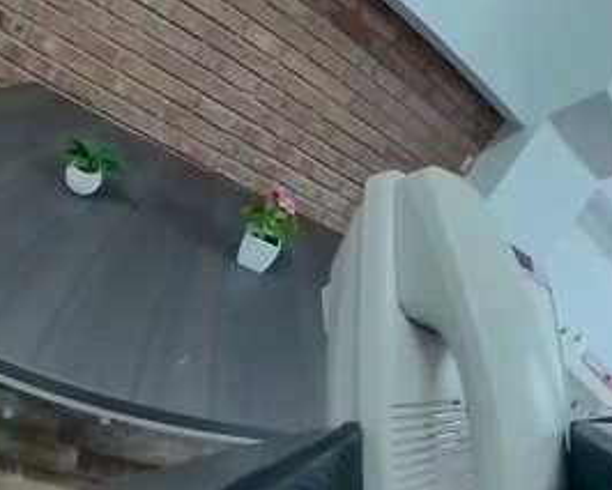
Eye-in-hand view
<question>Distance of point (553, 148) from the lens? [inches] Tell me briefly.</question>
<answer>In camera coordinates, point (553, 148) has a depth of 35.5 inches.</answer>
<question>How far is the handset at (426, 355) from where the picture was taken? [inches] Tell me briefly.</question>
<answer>The handset at (426, 355) has a depth from the camera of 3.7 inches.</answer>
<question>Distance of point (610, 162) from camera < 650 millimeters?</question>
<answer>Nope</answer>
